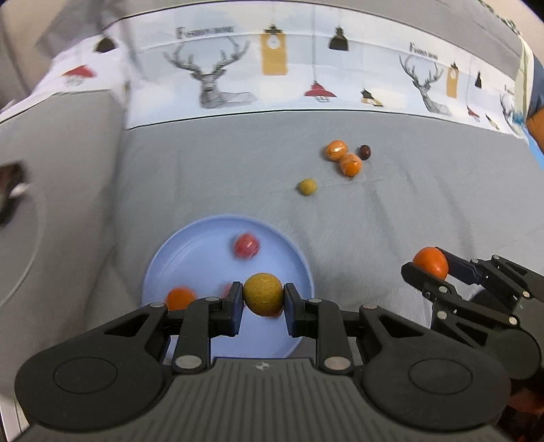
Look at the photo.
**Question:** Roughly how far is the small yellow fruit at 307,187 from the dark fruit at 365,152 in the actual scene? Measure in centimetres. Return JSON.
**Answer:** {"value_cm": 15}

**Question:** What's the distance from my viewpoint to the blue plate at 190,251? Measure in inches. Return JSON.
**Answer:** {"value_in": 12}

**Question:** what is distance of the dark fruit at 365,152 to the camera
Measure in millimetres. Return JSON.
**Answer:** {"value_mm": 423}

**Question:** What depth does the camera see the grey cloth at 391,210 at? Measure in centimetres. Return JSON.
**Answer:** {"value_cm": 37}

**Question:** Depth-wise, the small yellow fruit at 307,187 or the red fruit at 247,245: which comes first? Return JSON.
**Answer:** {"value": "red fruit"}

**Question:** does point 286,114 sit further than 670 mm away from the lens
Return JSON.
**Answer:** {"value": false}

